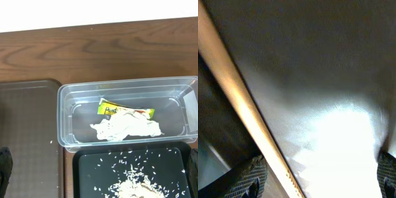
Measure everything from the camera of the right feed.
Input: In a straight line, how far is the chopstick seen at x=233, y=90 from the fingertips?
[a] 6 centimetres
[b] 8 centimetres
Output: a
